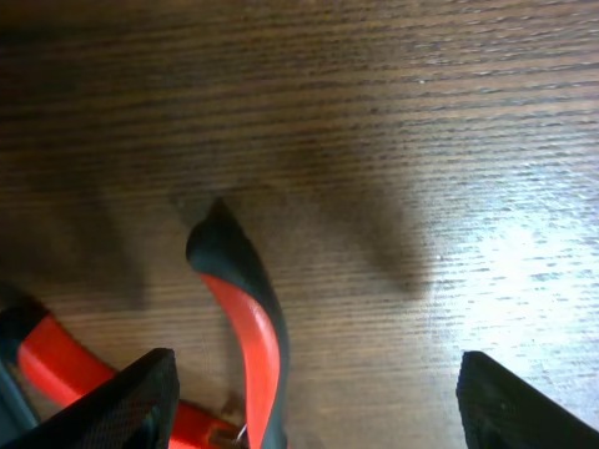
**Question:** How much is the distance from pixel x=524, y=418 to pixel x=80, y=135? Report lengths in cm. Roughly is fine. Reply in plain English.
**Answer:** The distance of pixel x=524, y=418 from pixel x=80, y=135 is about 10 cm.

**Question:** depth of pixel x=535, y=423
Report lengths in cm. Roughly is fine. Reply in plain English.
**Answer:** The distance between the lens and pixel x=535, y=423 is 6 cm.

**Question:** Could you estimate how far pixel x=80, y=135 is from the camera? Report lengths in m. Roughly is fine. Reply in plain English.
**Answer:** From the lens, pixel x=80, y=135 is about 0.09 m away.

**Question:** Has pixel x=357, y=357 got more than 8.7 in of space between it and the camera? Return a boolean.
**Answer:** false

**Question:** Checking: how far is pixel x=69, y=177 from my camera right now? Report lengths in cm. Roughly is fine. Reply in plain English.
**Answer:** Measured from the camera, pixel x=69, y=177 is 10 cm away.

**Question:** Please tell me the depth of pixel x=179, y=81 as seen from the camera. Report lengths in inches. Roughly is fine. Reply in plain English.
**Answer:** Seen from the camera, pixel x=179, y=81 lies at a depth of 3 in.

